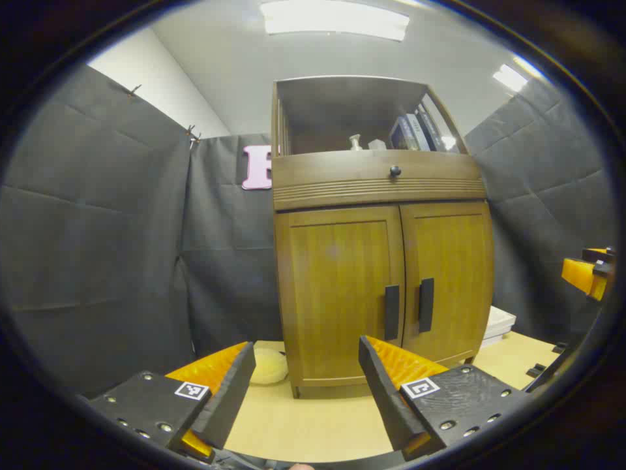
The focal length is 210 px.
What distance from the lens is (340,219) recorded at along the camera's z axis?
1.319ft

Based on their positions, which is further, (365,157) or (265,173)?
(265,173)

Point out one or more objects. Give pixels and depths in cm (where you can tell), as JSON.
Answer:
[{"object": "small dark knob", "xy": [394, 172], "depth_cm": 39.6}, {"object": "shoe cabinet", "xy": [380, 260], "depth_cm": 39.7}, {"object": "light wooden counter", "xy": [304, 424]}, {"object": "small pale bottle", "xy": [355, 141], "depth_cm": 76.8}]

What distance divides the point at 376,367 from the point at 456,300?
389 mm

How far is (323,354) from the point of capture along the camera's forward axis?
374mm

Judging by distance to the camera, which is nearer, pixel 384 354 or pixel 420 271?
pixel 384 354

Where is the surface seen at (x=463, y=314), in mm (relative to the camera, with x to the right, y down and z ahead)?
(343, 201, 348)

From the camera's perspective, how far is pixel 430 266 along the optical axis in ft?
1.238

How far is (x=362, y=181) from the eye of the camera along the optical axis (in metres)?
0.412

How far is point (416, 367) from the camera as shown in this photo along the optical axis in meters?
0.083

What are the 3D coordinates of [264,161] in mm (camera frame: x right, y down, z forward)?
(-330, -576, 1330)

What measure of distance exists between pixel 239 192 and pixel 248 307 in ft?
2.658

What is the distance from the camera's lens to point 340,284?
0.390 m

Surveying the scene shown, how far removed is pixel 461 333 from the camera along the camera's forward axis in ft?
1.121

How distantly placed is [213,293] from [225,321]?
0.710ft

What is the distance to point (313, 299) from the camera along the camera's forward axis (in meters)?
0.385

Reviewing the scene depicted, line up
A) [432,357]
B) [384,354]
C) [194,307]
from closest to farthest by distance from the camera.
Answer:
[384,354]
[432,357]
[194,307]

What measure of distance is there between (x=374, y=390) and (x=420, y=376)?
0.027 metres
